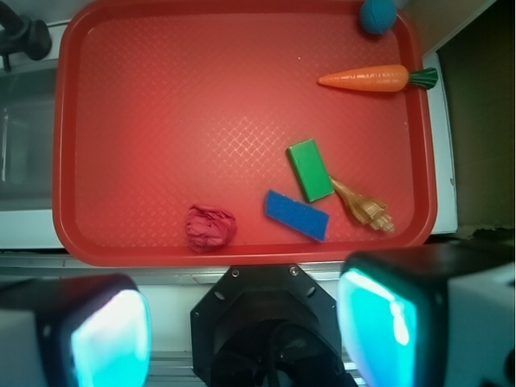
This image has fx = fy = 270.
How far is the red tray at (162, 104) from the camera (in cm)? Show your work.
Physical size ≈ 41.7 cm
Edges: (55, 133), (430, 133)
Apparent size = 430 - 55 = 375 px
Depth = focal length * physical size / apparent size = 270 * 41.7 / 375 = 30.0 cm
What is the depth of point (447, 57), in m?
0.302
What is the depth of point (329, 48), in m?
0.305
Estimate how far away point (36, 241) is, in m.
0.291
